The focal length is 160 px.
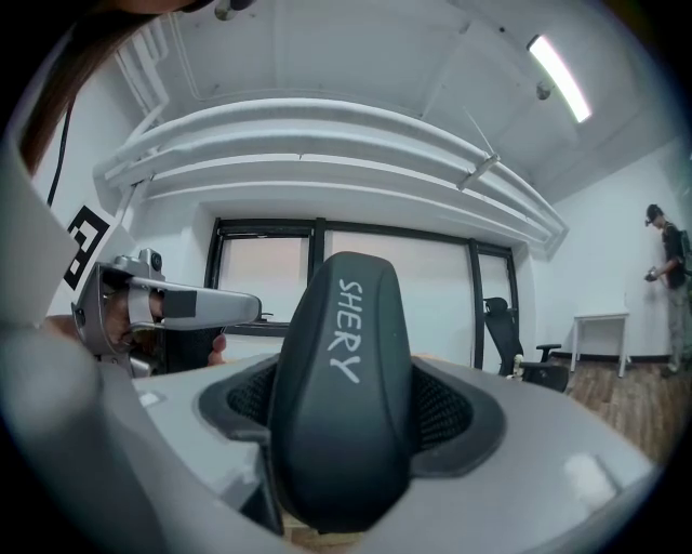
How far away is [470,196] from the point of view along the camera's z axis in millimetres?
1200

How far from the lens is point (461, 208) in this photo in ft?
4.308

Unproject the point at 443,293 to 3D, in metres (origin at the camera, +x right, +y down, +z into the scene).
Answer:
(0.968, 0.182, 1.498)

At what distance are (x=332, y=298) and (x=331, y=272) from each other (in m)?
0.019

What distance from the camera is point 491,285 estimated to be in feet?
5.297

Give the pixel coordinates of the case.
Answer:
(341, 390)

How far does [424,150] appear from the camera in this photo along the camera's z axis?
0.859 metres

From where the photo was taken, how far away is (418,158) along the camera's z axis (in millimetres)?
889

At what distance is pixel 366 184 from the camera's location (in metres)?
1.147

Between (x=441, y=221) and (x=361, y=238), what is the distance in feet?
2.453

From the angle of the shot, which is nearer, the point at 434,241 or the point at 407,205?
the point at 407,205

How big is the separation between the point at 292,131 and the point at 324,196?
467 mm

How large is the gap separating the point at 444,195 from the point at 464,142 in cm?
55.6

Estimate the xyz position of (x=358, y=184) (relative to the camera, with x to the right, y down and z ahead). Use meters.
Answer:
(0.083, -0.689, 1.138)

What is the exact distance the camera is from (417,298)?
56.63 inches

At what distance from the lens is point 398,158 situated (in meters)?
0.901

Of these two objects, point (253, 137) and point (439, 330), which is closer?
point (253, 137)

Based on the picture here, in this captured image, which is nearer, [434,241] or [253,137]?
[253,137]
